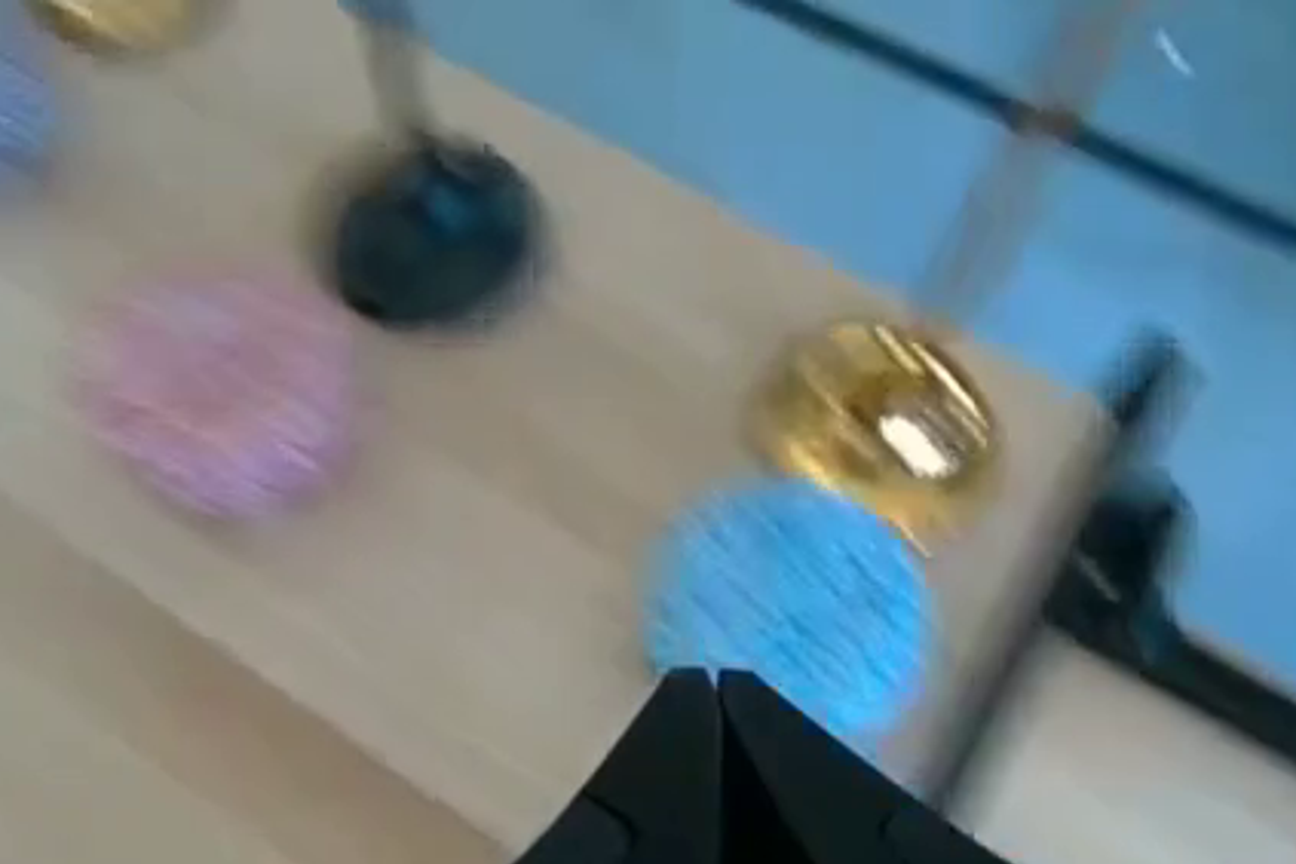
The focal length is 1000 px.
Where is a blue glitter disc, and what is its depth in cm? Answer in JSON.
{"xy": [792, 595], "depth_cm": 22.6}
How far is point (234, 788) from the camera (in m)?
0.382
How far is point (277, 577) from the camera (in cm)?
26.2
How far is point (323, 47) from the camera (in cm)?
33.6
